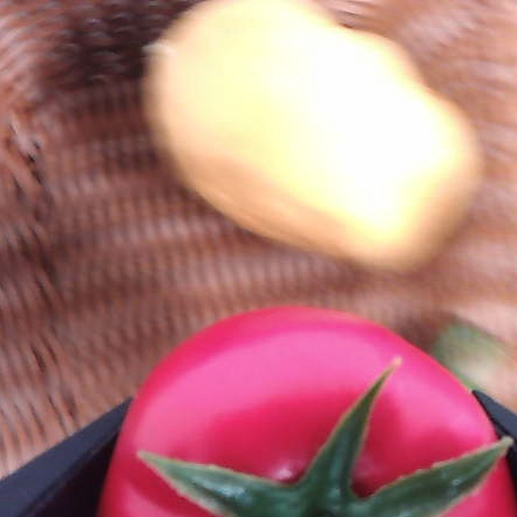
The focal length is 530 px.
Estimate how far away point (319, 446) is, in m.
0.09
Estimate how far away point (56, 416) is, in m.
0.18
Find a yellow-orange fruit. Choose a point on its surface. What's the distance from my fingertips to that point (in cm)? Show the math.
Where the fingertips would meet: pixel (311, 410), depth ≈ 12.3 cm
Yellow-orange fruit: pixel (311, 147), depth ≈ 13.4 cm
Forward = object depth - fingertip depth = 13.4 - 12.3 = 1.1 cm
Right of the fingertips ≈ 0.0 cm
Down from the fingertips ≈ -6.4 cm
Distance = √(forward² + right² + down²) = √(1.1² + 0.0² + (-6.4)²) = 6.5 cm
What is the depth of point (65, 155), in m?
0.18
